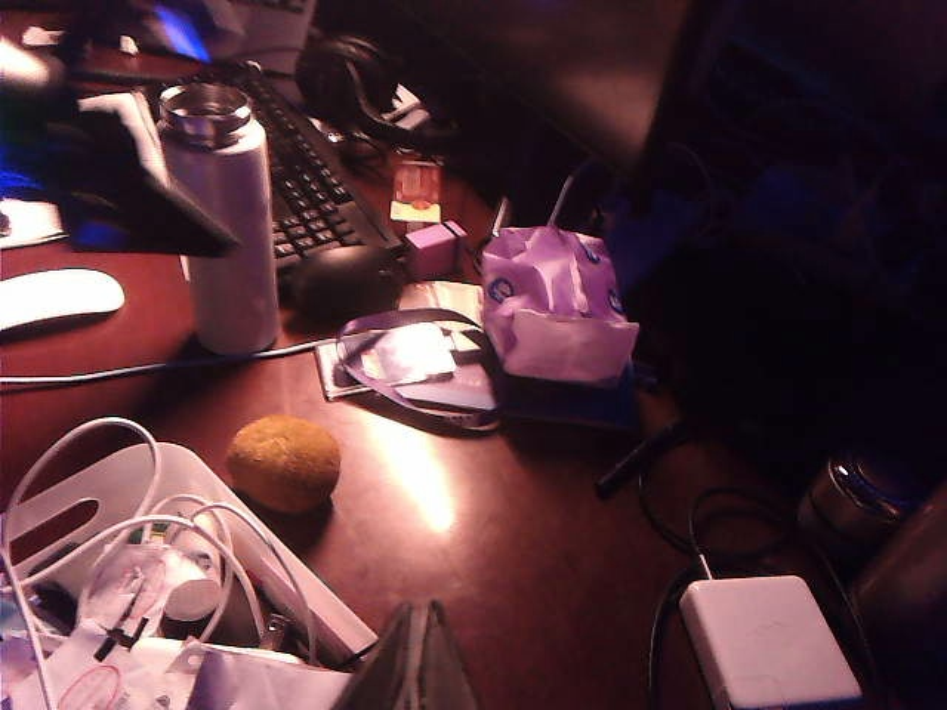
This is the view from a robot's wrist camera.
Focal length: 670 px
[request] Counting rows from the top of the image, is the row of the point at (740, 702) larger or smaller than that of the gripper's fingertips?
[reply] larger
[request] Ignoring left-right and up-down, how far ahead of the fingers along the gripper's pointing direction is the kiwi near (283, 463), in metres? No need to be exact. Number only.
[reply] 0.25
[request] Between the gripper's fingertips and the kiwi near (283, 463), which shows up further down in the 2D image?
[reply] the gripper's fingertips
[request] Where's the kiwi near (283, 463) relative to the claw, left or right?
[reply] left
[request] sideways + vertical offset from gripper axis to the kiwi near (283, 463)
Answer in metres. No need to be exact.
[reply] left by 0.12, down by 0.19
